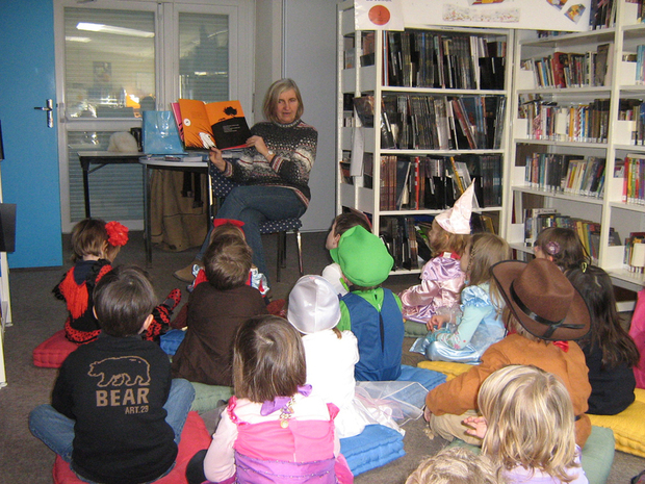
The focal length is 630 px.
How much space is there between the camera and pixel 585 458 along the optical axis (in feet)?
6.21

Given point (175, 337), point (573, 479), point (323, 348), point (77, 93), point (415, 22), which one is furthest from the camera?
point (77, 93)

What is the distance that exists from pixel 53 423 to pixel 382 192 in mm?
2606

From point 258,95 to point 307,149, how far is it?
2.17m

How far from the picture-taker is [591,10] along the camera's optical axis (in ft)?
12.4

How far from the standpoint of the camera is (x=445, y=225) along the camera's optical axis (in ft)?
10.9

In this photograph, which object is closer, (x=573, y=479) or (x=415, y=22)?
(x=573, y=479)

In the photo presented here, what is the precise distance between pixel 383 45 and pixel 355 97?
363 mm

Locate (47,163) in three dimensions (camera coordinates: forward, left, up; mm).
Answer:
(4338, 1898, 538)

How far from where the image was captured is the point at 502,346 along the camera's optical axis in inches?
76.2

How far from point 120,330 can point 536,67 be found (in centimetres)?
343

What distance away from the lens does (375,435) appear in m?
2.08

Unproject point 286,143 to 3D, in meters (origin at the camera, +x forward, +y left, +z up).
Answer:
(4.07, 0.23, 0.64)

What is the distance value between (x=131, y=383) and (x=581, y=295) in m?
1.41

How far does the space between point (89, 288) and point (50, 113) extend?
2.19 m

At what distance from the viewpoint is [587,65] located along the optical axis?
380 centimetres

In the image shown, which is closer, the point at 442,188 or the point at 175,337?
the point at 175,337

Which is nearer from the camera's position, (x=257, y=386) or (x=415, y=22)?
(x=257, y=386)

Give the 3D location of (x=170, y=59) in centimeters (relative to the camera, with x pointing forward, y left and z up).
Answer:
(593, 144, 172)

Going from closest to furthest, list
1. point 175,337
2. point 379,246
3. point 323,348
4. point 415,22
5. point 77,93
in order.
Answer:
point 323,348, point 379,246, point 175,337, point 415,22, point 77,93

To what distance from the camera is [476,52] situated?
415 cm

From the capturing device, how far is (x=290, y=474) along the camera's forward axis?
1.50 metres

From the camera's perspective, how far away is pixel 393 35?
391cm
